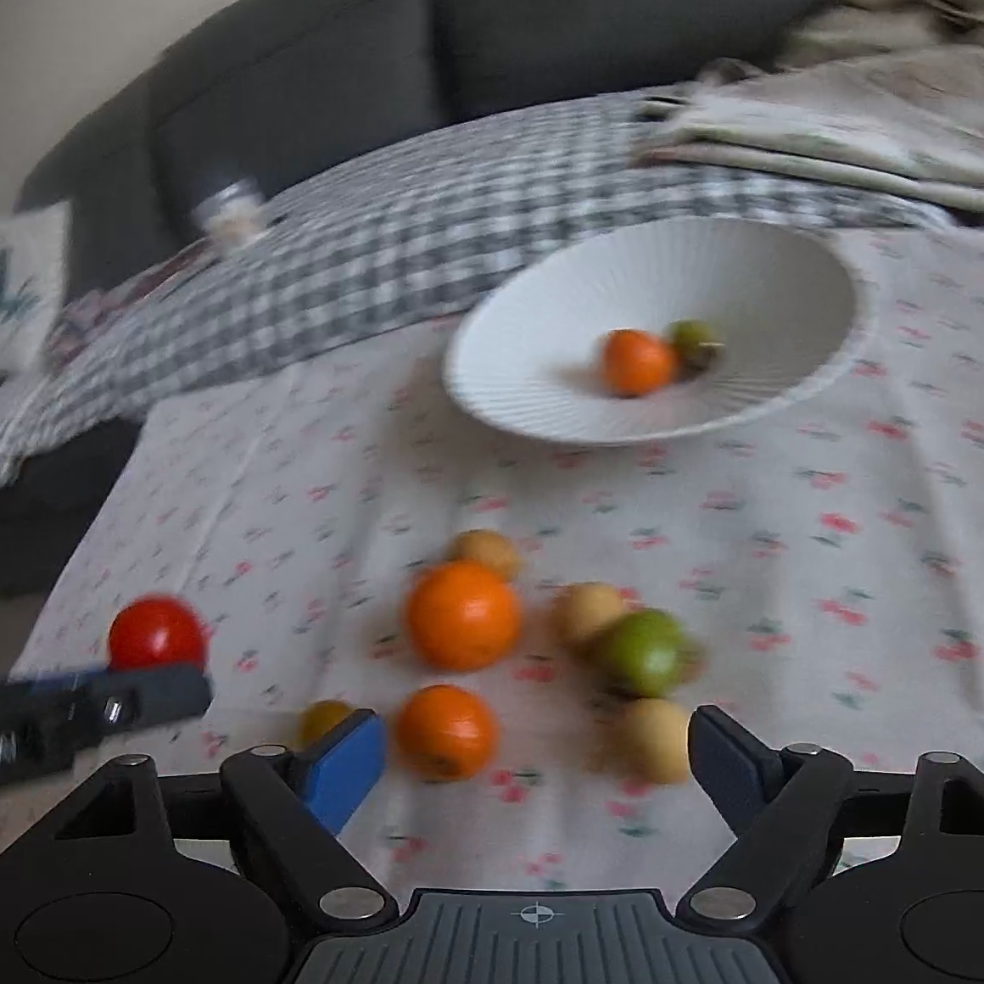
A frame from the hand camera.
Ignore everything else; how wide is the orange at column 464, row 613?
Approx. 1.6 inches.

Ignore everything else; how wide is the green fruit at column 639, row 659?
Approx. 1.1 inches.

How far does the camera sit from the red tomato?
Approx. 7.1 inches.

